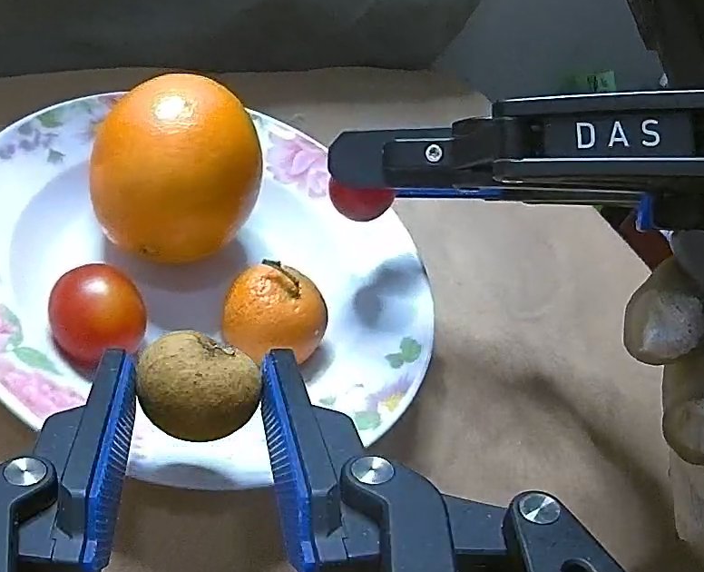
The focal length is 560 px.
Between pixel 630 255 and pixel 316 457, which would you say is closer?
pixel 316 457

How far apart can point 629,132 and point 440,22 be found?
13.02 inches

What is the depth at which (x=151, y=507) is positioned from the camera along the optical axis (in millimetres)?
152

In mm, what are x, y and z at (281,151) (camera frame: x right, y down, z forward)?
(-31, -61, 249)

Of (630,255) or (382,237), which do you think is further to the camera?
(630,255)

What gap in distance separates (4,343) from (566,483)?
227mm

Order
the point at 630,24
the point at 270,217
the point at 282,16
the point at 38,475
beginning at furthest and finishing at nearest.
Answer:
the point at 630,24 > the point at 282,16 > the point at 270,217 > the point at 38,475

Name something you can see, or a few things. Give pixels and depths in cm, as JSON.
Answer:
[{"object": "red tomato", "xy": [97, 314], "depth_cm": 15.4}, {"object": "small mandarin", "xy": [276, 311], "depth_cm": 18.0}, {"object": "brown-green round fruit", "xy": [199, 387], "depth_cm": 10.8}, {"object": "floral white plate", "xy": [20, 246], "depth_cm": 16.9}]

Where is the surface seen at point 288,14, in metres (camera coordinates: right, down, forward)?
(-0.034, -0.169, 0.321)

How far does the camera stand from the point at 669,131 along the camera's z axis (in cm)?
10.7

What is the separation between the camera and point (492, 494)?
20.6cm

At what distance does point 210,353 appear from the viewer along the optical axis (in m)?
0.113

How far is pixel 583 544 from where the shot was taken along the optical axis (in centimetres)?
7.0

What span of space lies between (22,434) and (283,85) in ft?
0.874

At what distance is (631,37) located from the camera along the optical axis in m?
0.687

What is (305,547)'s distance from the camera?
74 mm

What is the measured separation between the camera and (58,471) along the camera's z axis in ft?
0.248

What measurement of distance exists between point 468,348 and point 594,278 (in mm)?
145
